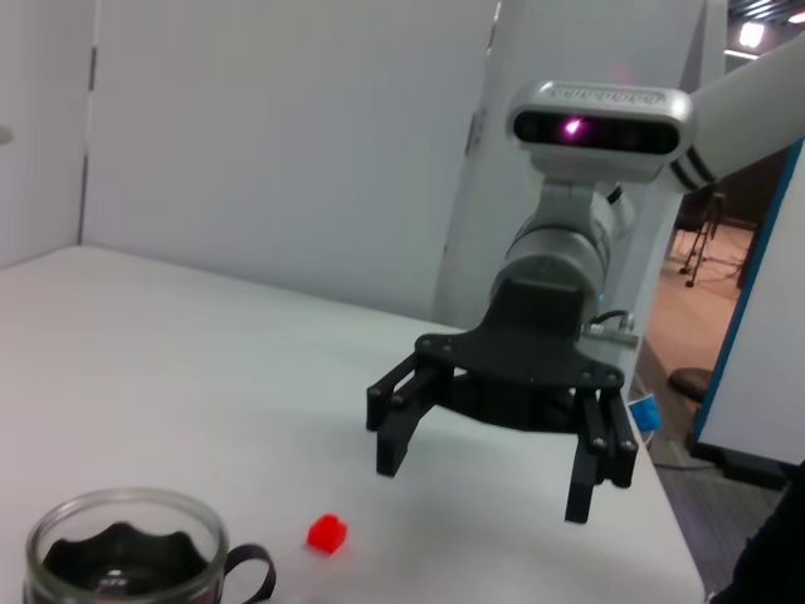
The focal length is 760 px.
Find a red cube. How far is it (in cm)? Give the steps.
Position in the image: (326, 531)
Edges: (312, 525), (343, 540)
Apparent size = √((343 − 312)² + (540 − 525)²) = 34 px
Actual size ≈ 1.9 cm
Depth = focal length × actual size / apparent size = 760 × 1.9 / 34 = 42.5 cm
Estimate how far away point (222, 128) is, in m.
0.809
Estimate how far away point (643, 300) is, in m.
0.864
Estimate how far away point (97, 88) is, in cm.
80.3
